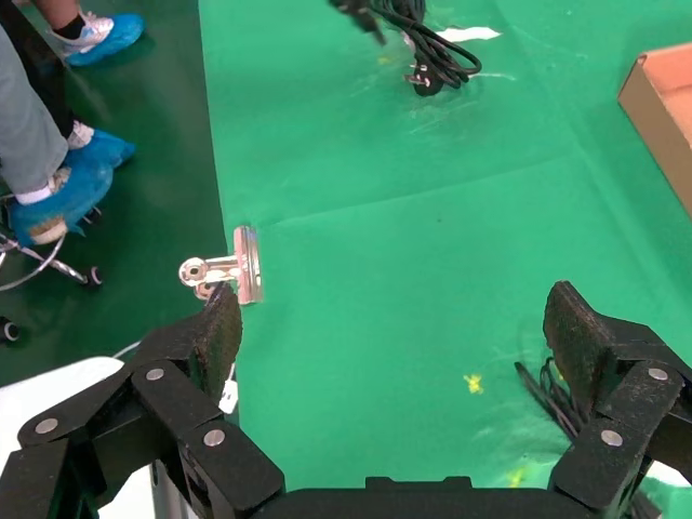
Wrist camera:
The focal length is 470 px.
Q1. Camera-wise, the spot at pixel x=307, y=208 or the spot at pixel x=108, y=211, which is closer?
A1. the spot at pixel x=307, y=208

